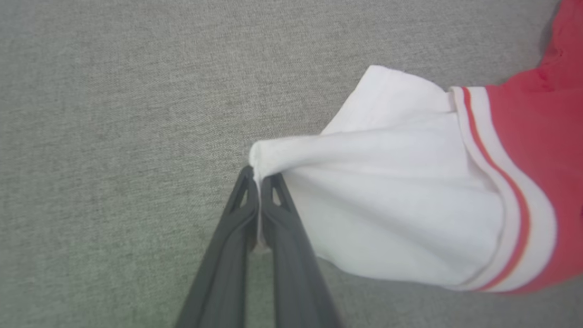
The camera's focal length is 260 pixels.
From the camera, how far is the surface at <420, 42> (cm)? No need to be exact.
Roughly 16 centimetres.
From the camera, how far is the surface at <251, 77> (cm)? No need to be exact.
Roughly 14 centimetres.
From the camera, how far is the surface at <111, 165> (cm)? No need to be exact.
Roughly 12 centimetres.
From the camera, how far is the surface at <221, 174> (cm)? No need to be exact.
Roughly 12 centimetres.
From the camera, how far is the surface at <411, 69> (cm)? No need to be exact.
Roughly 15 centimetres.
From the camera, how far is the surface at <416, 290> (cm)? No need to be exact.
Roughly 12 centimetres.
